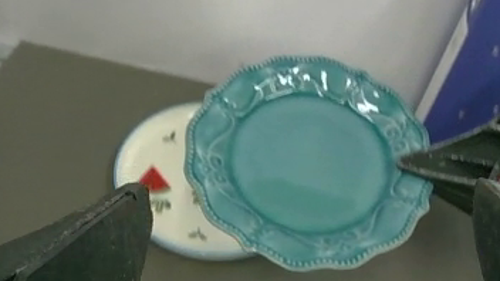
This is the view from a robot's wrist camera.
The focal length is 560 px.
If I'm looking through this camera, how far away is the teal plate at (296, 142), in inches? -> ~18.7 in
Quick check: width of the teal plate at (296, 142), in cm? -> ~17.4 cm
